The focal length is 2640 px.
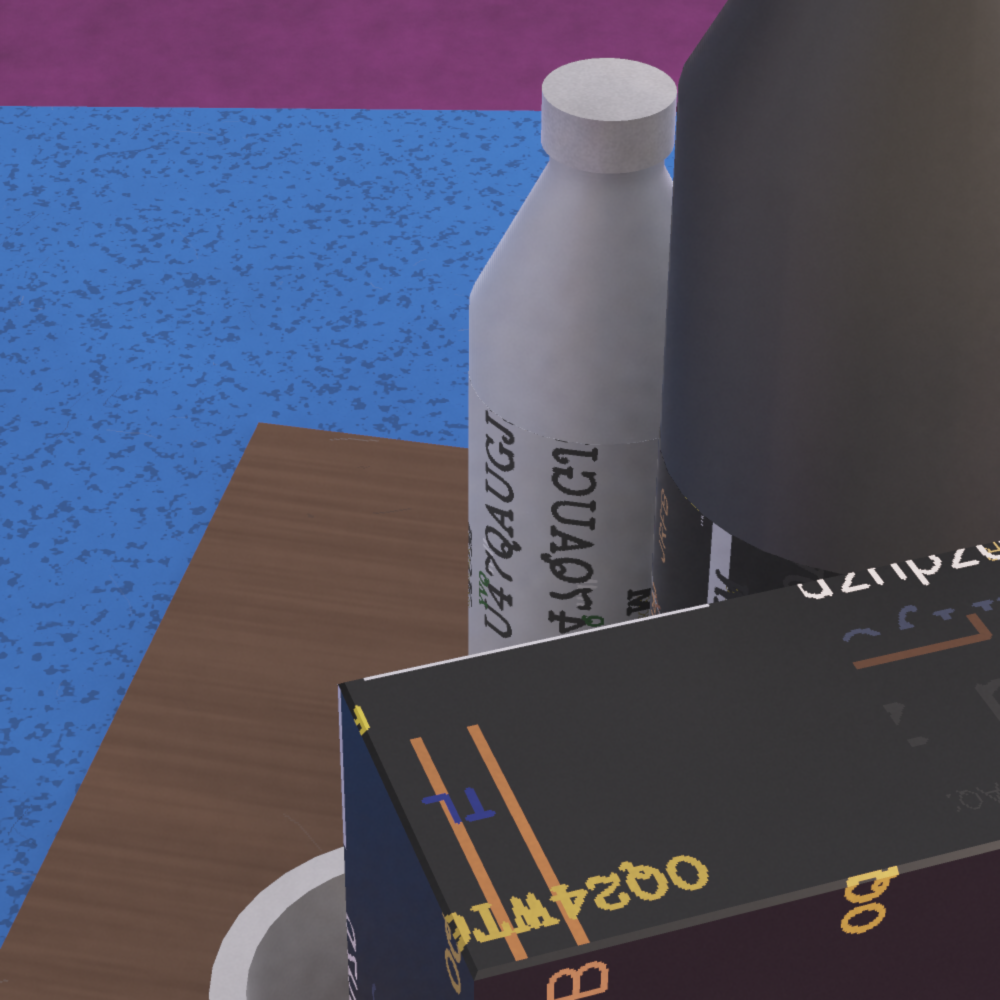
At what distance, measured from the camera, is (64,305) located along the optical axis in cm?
86.1

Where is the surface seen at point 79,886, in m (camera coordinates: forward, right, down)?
(0.644, -0.103, 0.094)

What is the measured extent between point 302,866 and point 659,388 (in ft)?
0.439

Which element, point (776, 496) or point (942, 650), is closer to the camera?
point (942, 650)

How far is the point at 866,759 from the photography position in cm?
36.3

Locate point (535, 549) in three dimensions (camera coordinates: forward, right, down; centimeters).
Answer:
(62.7, 0.8, 1.2)

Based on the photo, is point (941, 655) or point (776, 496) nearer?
point (941, 655)

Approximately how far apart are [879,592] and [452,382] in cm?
44.2

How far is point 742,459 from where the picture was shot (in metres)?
0.492

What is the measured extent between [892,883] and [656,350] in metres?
0.263

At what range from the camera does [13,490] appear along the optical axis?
0.778m

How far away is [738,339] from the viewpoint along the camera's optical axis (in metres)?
0.479

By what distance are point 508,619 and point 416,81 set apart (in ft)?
6.862

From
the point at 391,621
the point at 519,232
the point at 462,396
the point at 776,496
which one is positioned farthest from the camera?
the point at 462,396

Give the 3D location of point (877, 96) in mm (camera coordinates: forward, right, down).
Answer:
(446, 64, -68)

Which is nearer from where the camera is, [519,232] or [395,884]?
[395,884]

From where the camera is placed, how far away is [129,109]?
0.970 m

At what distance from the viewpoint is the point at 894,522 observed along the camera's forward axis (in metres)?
0.485

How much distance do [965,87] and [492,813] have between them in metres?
0.164

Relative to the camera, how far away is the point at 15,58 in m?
2.719

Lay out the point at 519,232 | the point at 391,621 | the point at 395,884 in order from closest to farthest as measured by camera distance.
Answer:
the point at 395,884 → the point at 519,232 → the point at 391,621

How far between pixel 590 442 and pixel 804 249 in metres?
0.153

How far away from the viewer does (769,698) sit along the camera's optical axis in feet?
1.223
